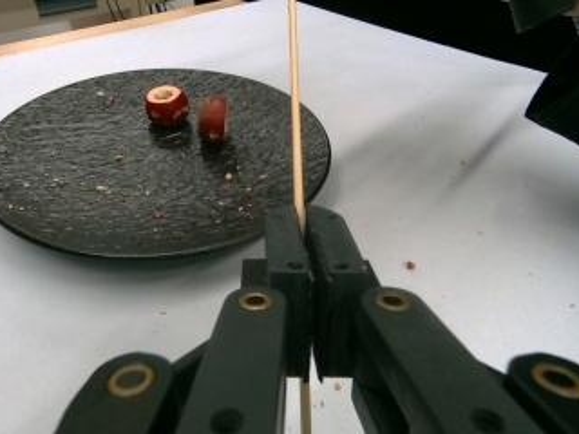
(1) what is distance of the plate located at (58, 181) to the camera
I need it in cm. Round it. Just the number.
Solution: 21
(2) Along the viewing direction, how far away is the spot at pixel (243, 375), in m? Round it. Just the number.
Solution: 0.05
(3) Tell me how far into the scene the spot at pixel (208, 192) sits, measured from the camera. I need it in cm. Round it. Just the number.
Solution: 22
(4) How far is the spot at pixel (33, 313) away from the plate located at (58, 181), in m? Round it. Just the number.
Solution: 0.08
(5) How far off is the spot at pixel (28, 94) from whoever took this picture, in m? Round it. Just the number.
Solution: 0.31
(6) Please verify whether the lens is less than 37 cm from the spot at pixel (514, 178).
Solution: Yes.
